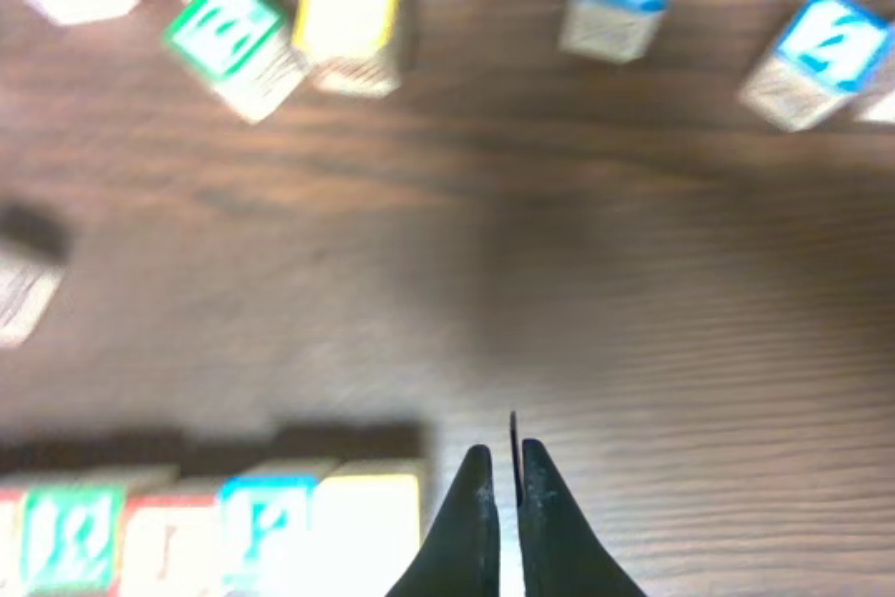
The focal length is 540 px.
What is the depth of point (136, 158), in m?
0.208
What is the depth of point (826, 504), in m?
0.197
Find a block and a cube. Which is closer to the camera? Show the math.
Block: at (817, 67), depth ~ 18.5 cm
Cube: at (604, 43), depth ~ 20.9 cm
Comparison: 18.5 < 20.9
Closer to the camera: block
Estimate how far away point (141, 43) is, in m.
0.214
